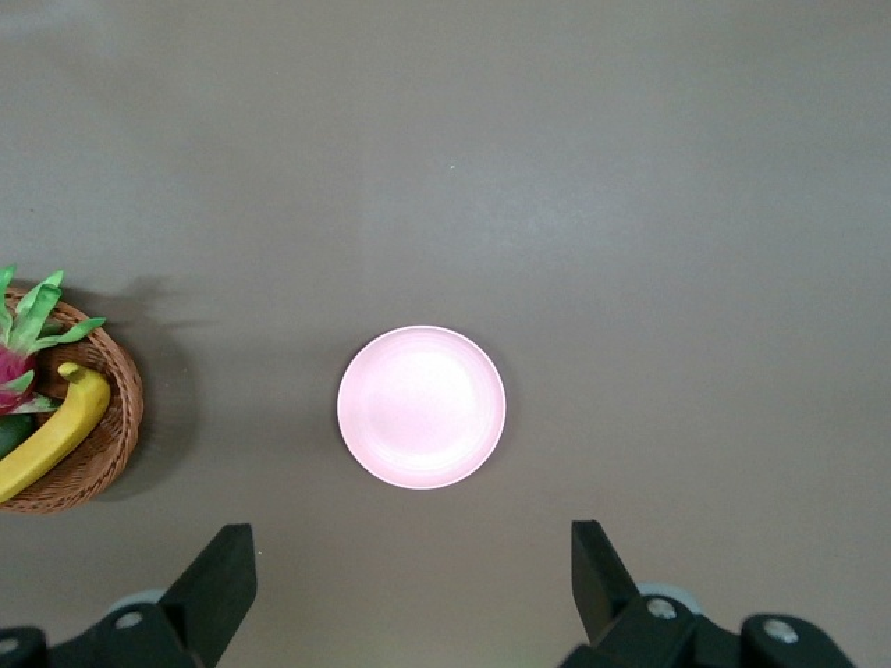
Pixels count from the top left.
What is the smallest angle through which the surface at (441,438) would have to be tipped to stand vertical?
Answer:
~89°
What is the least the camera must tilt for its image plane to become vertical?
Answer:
~83°
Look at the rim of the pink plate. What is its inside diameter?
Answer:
~0.18 metres
